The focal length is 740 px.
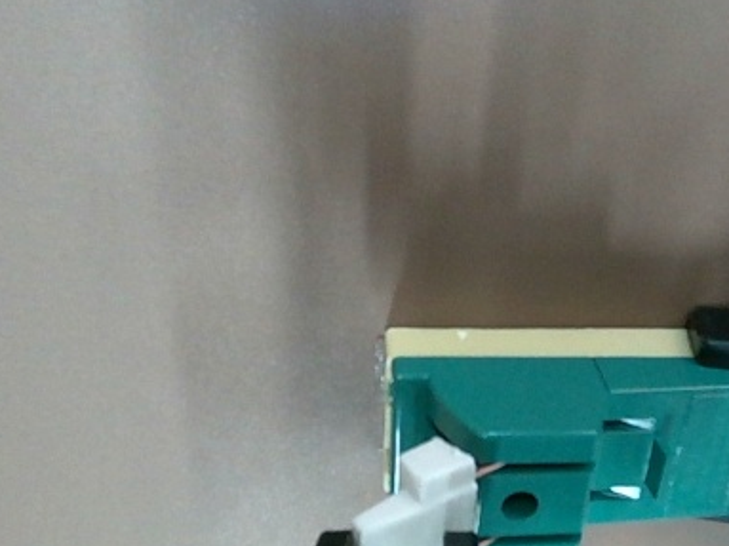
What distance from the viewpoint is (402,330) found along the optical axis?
194mm

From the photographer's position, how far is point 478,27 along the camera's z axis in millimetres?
165

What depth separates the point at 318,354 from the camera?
200 mm

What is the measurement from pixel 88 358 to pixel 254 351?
1.69 inches

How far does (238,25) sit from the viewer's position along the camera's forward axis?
0.545ft

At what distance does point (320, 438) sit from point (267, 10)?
114 mm

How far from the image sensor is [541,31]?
0.542ft

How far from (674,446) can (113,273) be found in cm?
14.8

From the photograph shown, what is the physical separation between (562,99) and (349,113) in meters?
0.050

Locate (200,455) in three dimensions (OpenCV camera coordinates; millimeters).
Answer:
(-46, 52, 213)

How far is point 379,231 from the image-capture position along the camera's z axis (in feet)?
0.608

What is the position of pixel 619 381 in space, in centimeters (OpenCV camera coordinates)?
(6.3, 2.7, 17.4)

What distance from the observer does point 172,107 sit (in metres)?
0.174

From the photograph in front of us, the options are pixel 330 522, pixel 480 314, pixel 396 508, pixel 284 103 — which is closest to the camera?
pixel 396 508

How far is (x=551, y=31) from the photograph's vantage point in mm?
165

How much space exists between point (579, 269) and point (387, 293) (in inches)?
2.00

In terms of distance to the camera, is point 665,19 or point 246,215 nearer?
point 665,19

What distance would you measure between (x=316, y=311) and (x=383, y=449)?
4.9cm

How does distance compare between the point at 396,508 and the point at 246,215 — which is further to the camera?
the point at 246,215

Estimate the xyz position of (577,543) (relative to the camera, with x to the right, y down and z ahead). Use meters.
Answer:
(0.052, 0.066, 0.171)

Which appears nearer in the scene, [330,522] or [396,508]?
[396,508]

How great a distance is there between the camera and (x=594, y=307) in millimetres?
194

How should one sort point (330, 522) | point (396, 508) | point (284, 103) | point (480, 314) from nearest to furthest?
point (396, 508) → point (284, 103) → point (480, 314) → point (330, 522)
